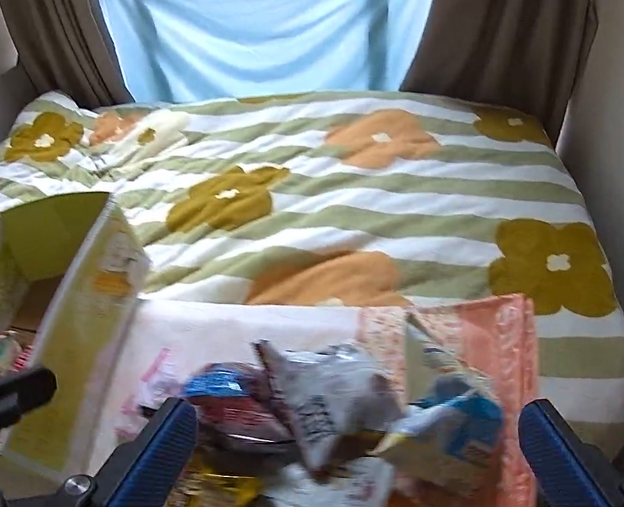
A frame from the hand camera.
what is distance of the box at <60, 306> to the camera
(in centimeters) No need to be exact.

I'd say 28 cm.

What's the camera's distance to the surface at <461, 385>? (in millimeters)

That's 244 mm.

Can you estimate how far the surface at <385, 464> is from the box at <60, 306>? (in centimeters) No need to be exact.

About 30 cm, straight-line.

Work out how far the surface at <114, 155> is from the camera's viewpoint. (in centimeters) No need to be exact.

Approximately 104 cm.

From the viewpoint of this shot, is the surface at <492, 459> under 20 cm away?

Nope.

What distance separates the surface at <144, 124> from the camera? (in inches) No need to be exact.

Approximately 43 in.

